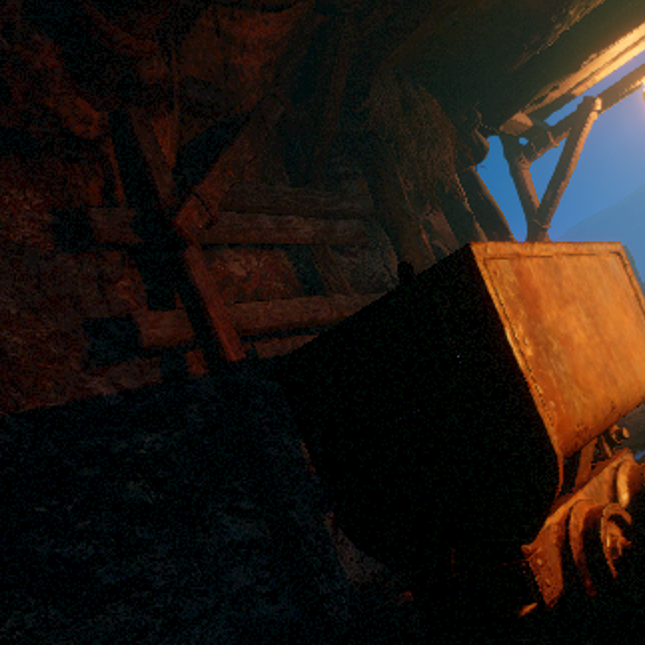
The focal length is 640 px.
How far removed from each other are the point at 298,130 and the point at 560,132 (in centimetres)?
542

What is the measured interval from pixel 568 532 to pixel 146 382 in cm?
313

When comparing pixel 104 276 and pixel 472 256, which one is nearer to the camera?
pixel 472 256

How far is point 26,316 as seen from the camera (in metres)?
4.09

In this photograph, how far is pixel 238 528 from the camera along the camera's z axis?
15.8 feet

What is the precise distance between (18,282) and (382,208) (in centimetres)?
337

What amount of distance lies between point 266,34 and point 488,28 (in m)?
2.58

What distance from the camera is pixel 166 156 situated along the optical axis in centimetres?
481

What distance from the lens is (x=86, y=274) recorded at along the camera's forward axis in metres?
4.42

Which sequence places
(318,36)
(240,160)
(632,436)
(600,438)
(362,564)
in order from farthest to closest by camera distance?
(632,436) > (318,36) > (362,564) > (240,160) > (600,438)

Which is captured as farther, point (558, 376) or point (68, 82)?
point (68, 82)

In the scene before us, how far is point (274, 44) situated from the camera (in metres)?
5.22

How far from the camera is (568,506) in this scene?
2.25 metres

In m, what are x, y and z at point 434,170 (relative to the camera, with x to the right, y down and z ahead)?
(1.11, -1.41, 6.37)

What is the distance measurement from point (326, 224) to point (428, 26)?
1.79m

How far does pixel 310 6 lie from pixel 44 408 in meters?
3.58

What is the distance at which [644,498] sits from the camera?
2421 millimetres

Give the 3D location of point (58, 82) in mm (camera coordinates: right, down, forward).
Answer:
(-1496, -1342, 4252)

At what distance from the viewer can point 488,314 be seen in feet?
6.38

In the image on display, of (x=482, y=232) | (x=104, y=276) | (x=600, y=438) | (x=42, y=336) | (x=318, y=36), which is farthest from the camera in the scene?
(x=482, y=232)

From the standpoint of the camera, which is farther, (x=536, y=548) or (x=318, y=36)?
(x=318, y=36)

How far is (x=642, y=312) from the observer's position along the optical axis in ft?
9.64

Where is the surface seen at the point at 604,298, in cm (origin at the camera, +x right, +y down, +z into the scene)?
(120, -10, 264)
